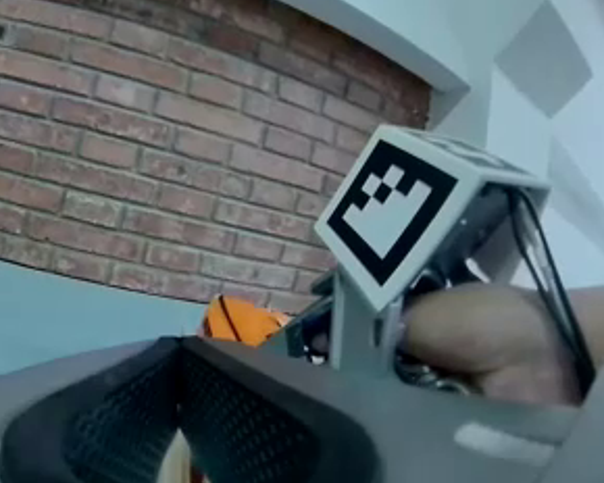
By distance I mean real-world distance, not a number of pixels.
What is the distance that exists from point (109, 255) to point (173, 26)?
19.13 inches

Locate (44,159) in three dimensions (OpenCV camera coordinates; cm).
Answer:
(-45.7, -14.1, 42.6)

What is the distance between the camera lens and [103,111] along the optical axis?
46.3 cm

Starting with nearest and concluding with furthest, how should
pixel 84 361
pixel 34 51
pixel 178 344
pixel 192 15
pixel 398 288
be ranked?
pixel 84 361
pixel 178 344
pixel 398 288
pixel 34 51
pixel 192 15

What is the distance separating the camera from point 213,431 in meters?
0.095

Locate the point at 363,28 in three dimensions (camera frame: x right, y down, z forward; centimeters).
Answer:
(16.2, -44.5, 61.6)

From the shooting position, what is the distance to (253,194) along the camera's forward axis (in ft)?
2.191

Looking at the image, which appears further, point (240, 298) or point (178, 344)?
point (240, 298)

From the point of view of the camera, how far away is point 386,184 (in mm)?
146

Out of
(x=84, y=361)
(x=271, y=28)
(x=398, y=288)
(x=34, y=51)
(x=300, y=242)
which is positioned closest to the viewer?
(x=84, y=361)

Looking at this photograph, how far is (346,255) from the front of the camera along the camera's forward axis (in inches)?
6.01

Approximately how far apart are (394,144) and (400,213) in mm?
34

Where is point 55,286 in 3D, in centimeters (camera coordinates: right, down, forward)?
(-42.7, 9.9, 44.9)

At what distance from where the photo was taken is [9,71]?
0.345 meters

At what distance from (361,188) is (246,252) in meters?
0.559

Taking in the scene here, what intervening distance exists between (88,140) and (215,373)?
560mm

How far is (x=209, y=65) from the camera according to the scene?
0.549 meters

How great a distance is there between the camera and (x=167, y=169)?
558 mm

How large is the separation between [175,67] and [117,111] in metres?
0.147

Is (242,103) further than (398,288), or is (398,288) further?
(242,103)

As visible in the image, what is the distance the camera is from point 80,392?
63 mm

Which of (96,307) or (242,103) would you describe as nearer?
(96,307)

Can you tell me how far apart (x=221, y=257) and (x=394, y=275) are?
573 mm
